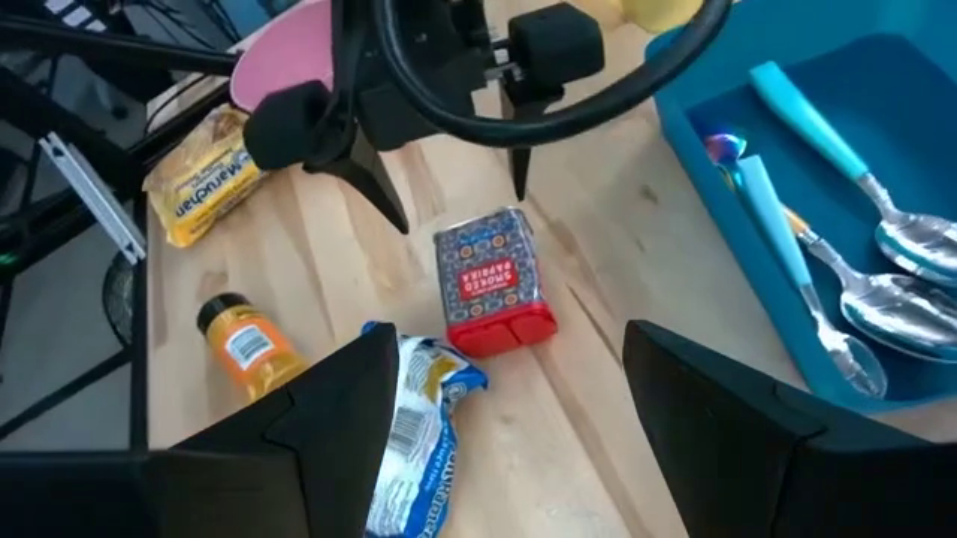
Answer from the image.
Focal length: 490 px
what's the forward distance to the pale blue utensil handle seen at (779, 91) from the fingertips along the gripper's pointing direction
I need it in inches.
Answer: The forward offset of the pale blue utensil handle seen at (779, 91) from the gripper's fingertips along the gripper's pointing direction is 10.1 in.
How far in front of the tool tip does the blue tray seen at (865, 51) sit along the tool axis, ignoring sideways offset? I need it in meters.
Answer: Along the tool axis, the blue tray seen at (865, 51) sits beyond the tool tip by 0.272 m.
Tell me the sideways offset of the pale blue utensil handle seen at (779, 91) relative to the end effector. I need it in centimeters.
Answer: Compared with the fingertips, the pale blue utensil handle seen at (779, 91) sits off to the side by 19.6 cm right.
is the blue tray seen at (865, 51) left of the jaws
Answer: no
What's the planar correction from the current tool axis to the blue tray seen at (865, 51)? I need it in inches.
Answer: The in-plane displacement from the gripper axis to the blue tray seen at (865, 51) amounts to 10.2 in right and 3.0 in up.
